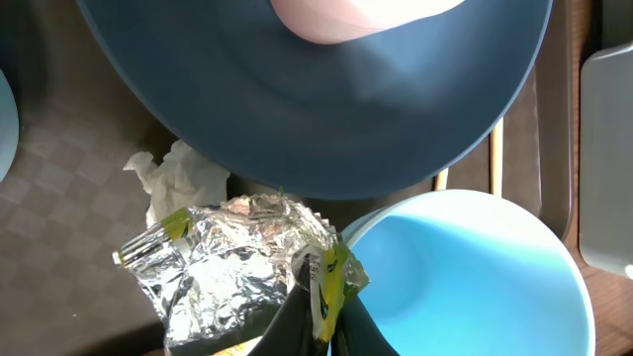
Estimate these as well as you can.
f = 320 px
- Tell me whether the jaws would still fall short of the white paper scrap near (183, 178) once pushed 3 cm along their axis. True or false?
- True.
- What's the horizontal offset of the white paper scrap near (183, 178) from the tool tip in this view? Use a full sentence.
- The lateral offset of the white paper scrap near (183, 178) from the gripper fingertips is 5.5 cm left.
